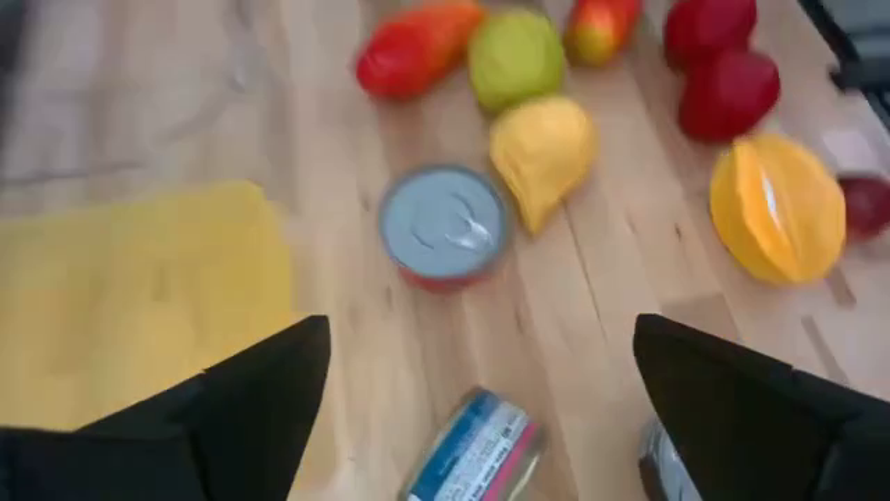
To grasp the yellow pear-like fruit @ (545, 150), what opening width is needed, in centimetres? Just the number. 6.8
Let me know the depth of the yellow pear-like fruit @ (545, 150). (in centimetres) Just the number. 30.0
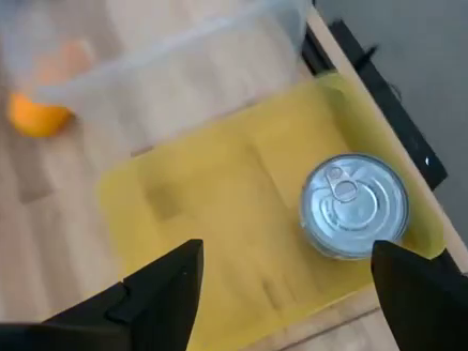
To grasp the can @ (353, 207), what opening width is needed, in centimetres? Just the number. 8.6
Let me know the depth of the can @ (353, 207). (in centimetres) Just the number. 28.5
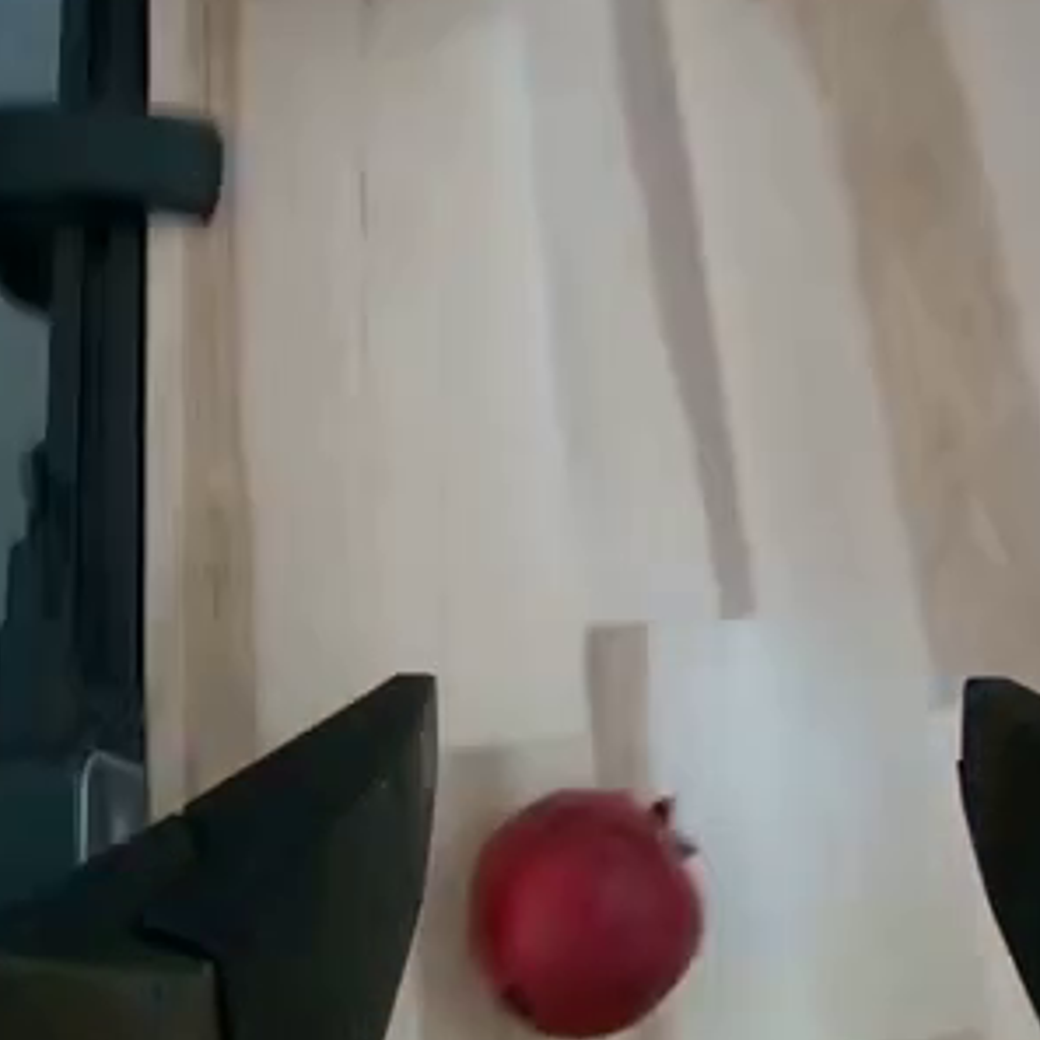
To grasp the pomegranate @ (593, 912), what opening width is needed, in centimetres? Just the number. 4.6
Let me know the depth of the pomegranate @ (593, 912). (in centimetres) Just the number. 21.2
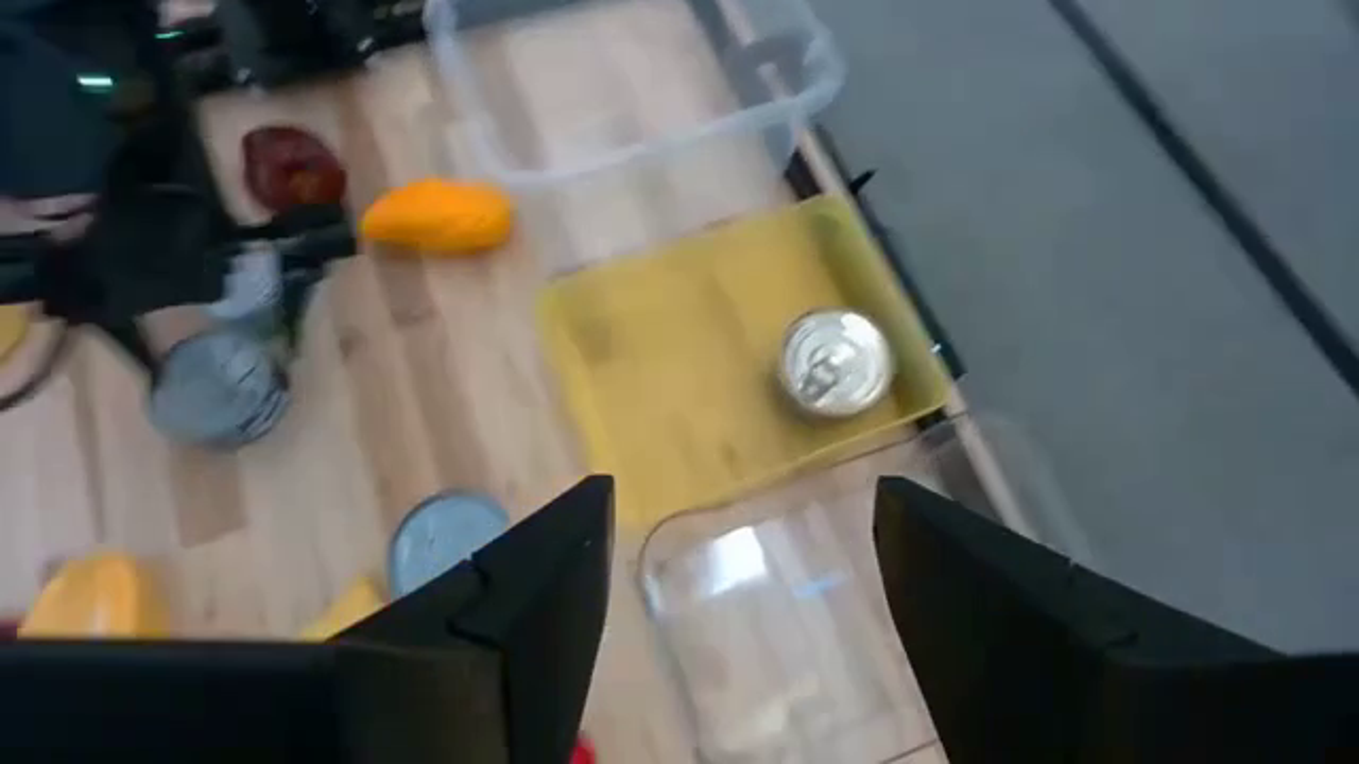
To grasp the orange mango @ (434, 213), what opening width is needed, in centimetres? Just the number. 6.1
Let me know the depth of the orange mango @ (434, 213). (in centimetres) Just the number. 54.6
